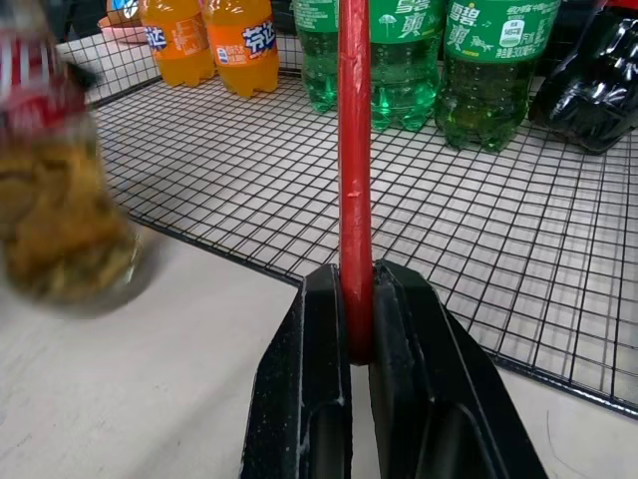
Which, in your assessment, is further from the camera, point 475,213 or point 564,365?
point 475,213

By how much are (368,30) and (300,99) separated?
302mm

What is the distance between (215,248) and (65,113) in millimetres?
98

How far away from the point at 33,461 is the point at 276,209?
0.163 m

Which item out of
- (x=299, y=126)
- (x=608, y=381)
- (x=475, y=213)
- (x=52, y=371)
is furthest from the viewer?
(x=299, y=126)

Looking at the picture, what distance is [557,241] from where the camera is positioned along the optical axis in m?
0.201

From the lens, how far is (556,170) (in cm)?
25.2

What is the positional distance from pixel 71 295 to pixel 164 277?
0.148ft

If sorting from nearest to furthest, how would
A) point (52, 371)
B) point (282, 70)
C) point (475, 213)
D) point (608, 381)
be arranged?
point (608, 381), point (52, 371), point (475, 213), point (282, 70)

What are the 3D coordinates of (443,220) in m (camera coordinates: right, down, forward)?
(0.072, -0.009, 0.223)

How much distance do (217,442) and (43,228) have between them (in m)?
0.107

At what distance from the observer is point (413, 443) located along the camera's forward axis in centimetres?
6.1

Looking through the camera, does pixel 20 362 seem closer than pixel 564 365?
No

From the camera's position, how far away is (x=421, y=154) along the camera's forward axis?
0.927 feet

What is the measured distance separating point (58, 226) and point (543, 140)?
0.991 feet

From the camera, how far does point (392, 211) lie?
0.233 metres

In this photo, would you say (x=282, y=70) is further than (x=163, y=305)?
Yes

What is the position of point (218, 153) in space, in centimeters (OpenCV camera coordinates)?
(-7.5, -6.4, 30.6)

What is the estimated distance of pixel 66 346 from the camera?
7.01 inches

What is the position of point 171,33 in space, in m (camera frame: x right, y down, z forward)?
(-0.143, -0.201, 0.390)

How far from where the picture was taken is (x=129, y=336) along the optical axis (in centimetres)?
17.9

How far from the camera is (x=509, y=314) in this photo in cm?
16.9

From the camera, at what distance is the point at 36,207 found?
0.491 feet
